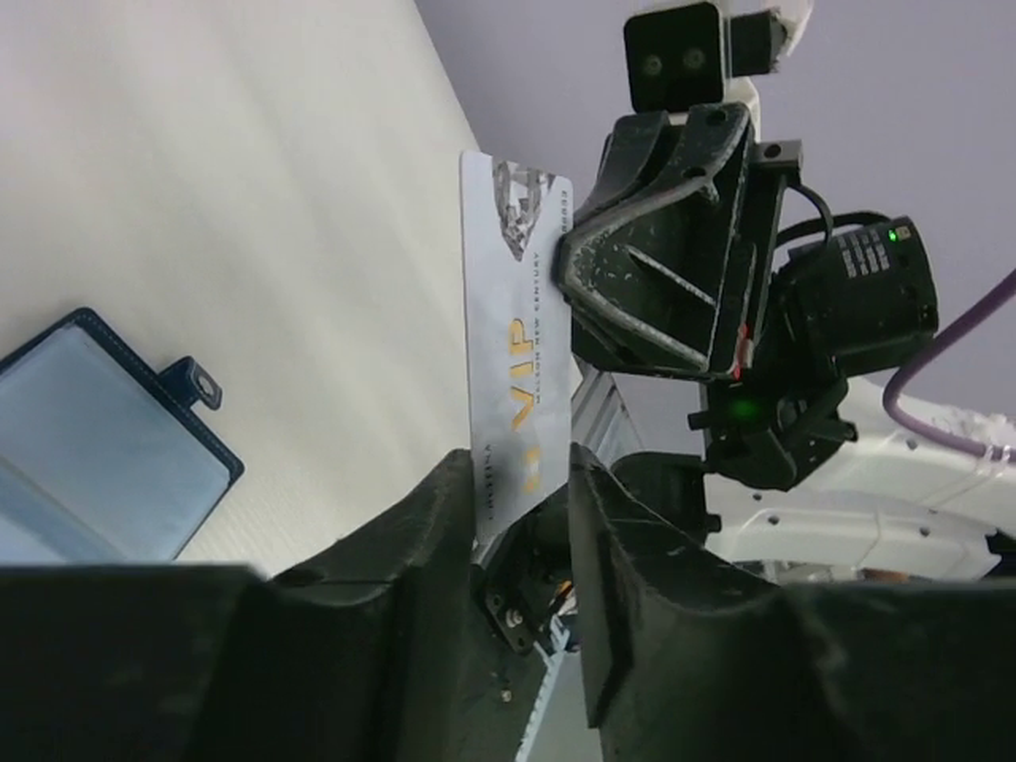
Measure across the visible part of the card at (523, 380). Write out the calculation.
True span ~ 8.5 cm
Endpoints: (515, 164), (528, 511)
Span in the image = sqrt((528 - 515)**2 + (511 - 164)**2) = 347 px
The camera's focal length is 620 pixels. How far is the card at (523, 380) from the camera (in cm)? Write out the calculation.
Distance = focal length * true span / span in the image = 620 * 8.5 / 347 = 15.2 cm
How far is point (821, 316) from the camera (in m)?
0.279
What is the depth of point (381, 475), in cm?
39.8
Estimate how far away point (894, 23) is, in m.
0.538
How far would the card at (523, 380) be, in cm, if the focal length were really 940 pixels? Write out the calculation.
Distance = focal length * true span / span in the image = 940 * 8.5 / 347 = 23.0 cm
